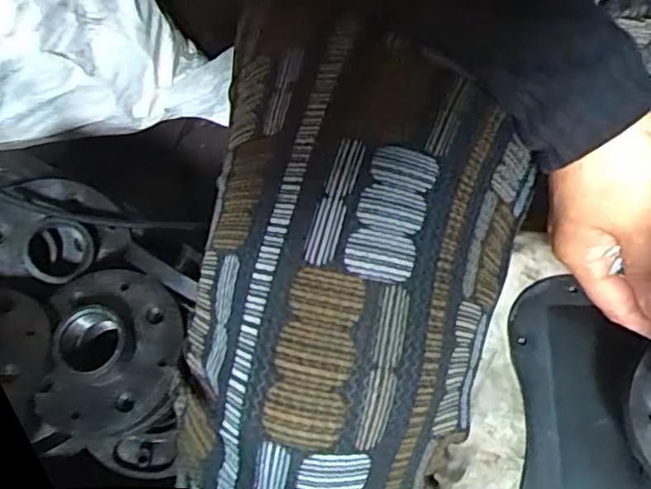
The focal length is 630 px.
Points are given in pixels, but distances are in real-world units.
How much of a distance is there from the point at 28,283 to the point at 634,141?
358mm

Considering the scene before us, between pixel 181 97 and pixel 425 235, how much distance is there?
0.538 metres

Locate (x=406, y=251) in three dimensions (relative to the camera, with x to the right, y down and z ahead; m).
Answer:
(0.031, 0.003, 0.247)

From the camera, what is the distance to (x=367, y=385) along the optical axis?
0.746 feet

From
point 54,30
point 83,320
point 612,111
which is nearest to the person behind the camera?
point 612,111

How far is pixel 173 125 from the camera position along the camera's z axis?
0.736 meters

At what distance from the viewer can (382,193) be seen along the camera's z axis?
253 mm

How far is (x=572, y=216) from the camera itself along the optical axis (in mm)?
299

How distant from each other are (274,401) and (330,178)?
8.9cm

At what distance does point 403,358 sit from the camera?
23.4 centimetres

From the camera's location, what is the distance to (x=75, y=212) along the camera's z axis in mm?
436

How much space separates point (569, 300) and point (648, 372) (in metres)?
0.090

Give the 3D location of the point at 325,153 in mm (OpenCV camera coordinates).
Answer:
(0, -37, 260)

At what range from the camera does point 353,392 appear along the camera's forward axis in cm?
22.6

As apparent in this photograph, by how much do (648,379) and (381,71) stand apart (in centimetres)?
20.7

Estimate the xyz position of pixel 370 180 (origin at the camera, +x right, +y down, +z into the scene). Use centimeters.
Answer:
(1.8, -2.6, 25.5)

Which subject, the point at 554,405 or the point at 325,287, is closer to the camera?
the point at 325,287

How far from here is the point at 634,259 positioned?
12.00 inches

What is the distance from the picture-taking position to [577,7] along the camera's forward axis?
282mm

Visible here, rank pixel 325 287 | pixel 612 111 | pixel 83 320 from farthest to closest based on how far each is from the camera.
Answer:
pixel 83 320 → pixel 612 111 → pixel 325 287

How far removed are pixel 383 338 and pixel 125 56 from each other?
1.808ft

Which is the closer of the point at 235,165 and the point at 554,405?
the point at 235,165

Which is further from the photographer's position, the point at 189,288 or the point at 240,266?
the point at 189,288
